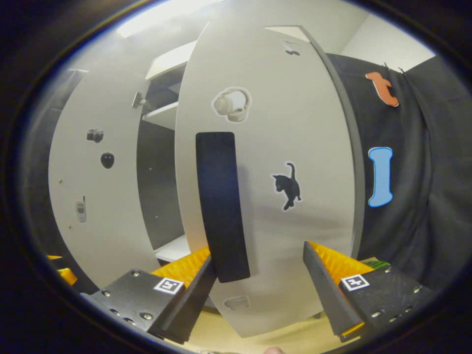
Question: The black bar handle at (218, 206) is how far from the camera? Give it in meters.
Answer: 0.11

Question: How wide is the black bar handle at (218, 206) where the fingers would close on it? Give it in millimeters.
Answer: 31

